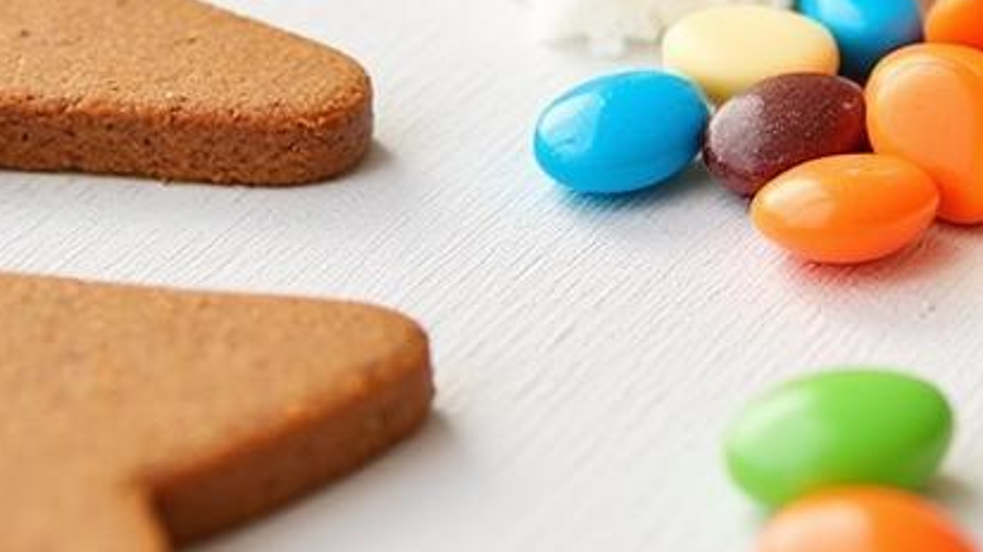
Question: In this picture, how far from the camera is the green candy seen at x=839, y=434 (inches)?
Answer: Roughly 11.2 inches.

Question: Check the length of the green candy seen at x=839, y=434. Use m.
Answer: Probably 0.014 metres.

